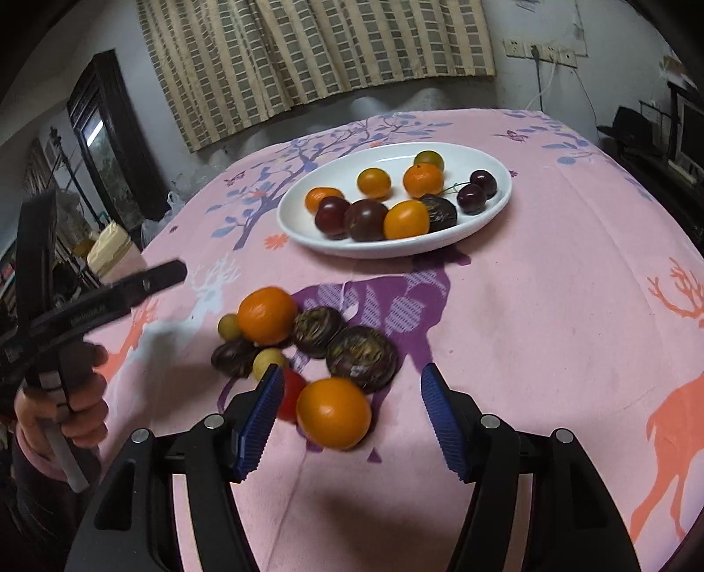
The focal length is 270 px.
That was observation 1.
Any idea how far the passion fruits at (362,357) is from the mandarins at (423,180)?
19.4 cm
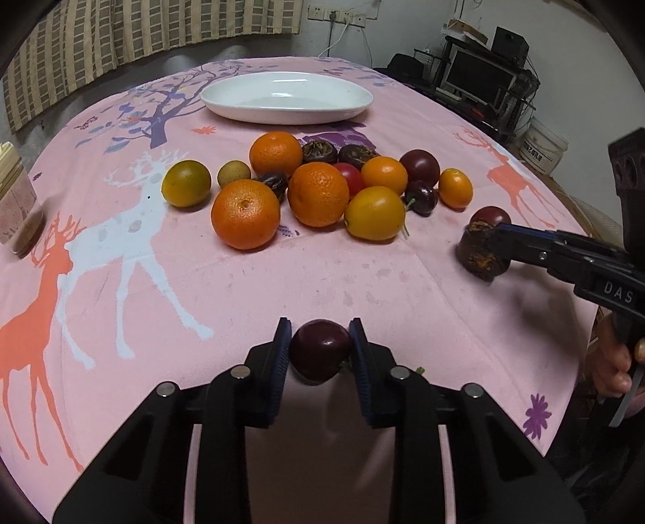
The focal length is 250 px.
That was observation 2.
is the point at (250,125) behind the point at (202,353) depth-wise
Yes
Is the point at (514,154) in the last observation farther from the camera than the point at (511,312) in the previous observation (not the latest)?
Yes
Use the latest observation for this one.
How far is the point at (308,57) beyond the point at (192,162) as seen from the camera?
43.3 cm
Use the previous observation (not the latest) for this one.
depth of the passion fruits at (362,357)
14.8 cm
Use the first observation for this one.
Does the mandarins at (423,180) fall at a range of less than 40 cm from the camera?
Yes
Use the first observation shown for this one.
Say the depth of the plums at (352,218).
21.5 cm
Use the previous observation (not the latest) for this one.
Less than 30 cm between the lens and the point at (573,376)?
Yes
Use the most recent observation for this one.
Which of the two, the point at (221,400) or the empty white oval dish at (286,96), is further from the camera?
The empty white oval dish at (286,96)
